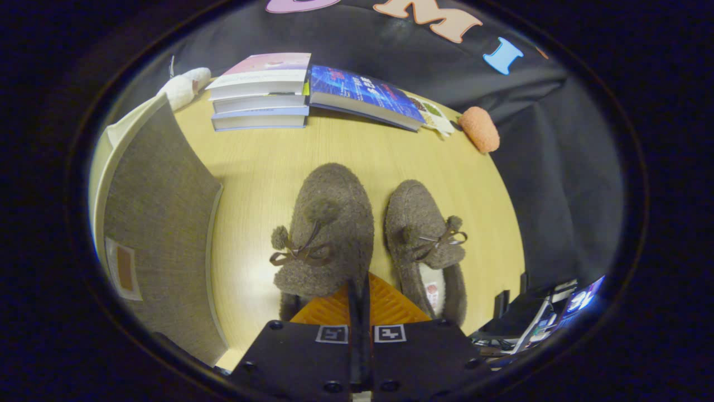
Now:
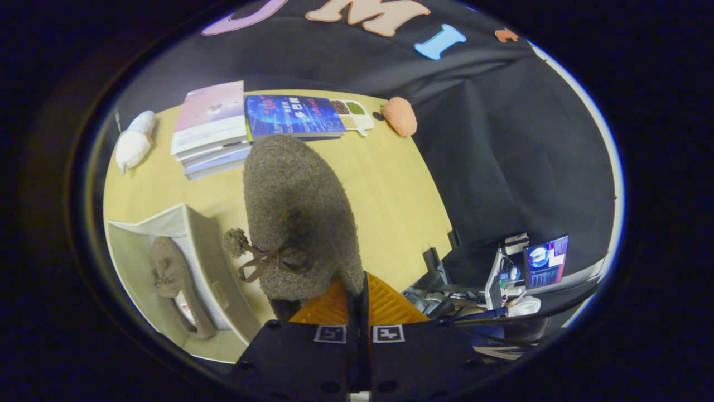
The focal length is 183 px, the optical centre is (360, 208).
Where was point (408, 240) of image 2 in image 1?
[483, 279]
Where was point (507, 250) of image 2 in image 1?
[554, 297]
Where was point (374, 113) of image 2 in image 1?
[451, 121]
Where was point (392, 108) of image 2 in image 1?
[472, 116]
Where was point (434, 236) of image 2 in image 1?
[509, 275]
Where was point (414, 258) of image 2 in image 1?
[485, 301]
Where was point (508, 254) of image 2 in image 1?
[553, 302]
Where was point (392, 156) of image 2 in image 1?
[474, 167]
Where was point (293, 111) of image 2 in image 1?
[365, 87]
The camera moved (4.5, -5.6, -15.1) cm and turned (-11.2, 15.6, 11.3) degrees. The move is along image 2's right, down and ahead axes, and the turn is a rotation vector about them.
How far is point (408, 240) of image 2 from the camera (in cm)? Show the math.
Match in image 1: (483, 279)
Lens distortion: too large to triangulate
Depth ≈ 51.0 cm
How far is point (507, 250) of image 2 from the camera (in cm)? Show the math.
Match in image 1: (554, 297)
Lens distortion: too large to triangulate
Depth ≈ 87.2 cm
